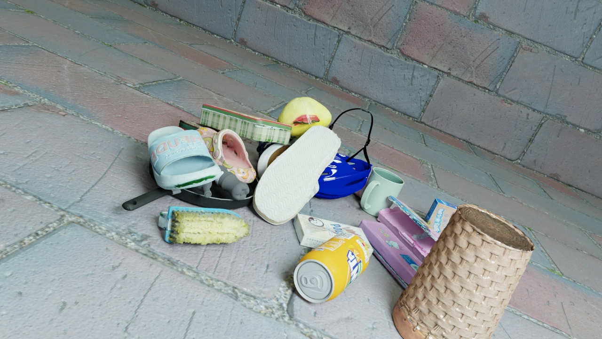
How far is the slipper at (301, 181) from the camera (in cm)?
90.8
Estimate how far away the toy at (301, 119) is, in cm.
105.7
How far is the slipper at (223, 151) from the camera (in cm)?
91.1
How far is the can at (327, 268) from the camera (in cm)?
70.2
